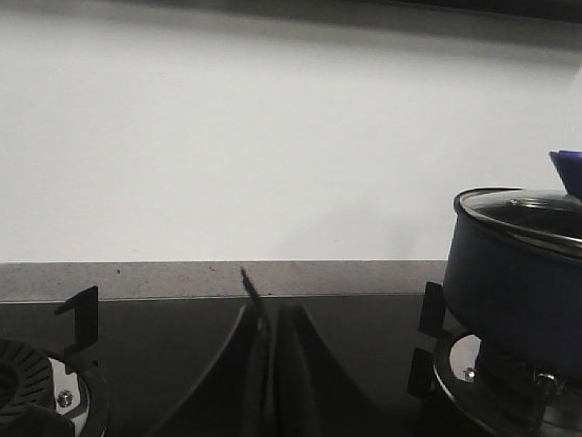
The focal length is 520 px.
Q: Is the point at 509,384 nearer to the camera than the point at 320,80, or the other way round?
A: point at 509,384
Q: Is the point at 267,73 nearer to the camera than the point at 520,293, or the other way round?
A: point at 520,293
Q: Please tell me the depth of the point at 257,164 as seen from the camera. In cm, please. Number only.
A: 58.3
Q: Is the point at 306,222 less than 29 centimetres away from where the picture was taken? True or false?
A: False.
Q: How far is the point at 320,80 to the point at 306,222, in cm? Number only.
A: 16.8
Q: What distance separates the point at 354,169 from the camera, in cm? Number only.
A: 61.6
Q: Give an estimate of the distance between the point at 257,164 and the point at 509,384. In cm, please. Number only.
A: 32.8
